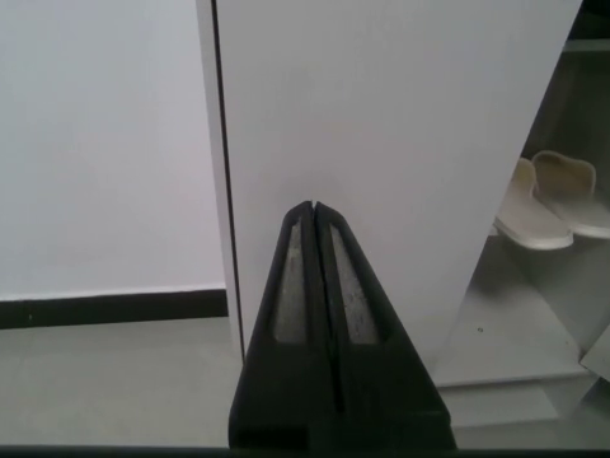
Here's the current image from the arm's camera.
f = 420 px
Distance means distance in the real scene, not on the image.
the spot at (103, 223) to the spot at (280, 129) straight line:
45.4 centimetres
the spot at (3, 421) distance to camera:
61.1 centimetres
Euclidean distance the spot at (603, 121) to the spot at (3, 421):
95.2 centimetres
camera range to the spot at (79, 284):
69.1 centimetres
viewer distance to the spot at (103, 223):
63.0 centimetres
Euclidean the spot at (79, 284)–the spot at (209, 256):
23.0 centimetres
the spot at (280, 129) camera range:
29.0 centimetres
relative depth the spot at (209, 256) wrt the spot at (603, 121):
14.5 centimetres
